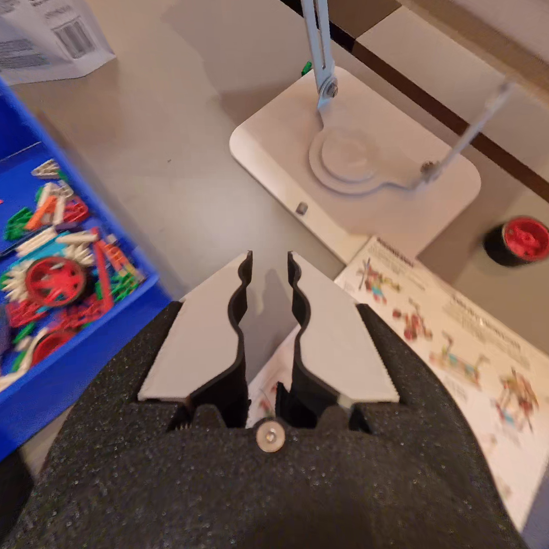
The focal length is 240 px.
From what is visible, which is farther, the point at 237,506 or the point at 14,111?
the point at 14,111

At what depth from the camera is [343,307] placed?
0.304 ft

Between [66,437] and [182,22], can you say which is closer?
[66,437]

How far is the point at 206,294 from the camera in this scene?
0.321 feet

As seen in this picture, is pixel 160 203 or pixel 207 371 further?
pixel 160 203

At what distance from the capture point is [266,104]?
28.4 cm

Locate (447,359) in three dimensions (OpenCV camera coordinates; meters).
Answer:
(0.138, 0.069, 0.195)

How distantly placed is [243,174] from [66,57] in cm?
24.6

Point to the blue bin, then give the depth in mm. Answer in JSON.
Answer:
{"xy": [75, 351], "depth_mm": 122}

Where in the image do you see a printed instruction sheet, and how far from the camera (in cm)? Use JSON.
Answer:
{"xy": [454, 351], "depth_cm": 19.8}

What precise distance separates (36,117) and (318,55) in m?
0.321

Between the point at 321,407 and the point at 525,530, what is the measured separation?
244mm

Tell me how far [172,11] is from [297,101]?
0.733ft

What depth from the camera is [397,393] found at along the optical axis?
0.209 ft

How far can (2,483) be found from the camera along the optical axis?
0.177 meters

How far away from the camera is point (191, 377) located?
0.066 m

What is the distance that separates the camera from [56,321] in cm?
20.9

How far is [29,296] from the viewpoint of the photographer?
0.629 feet

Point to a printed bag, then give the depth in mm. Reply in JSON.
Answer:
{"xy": [43, 29], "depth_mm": 257}

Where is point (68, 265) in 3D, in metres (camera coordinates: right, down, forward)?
(-0.177, -0.007, 0.208)
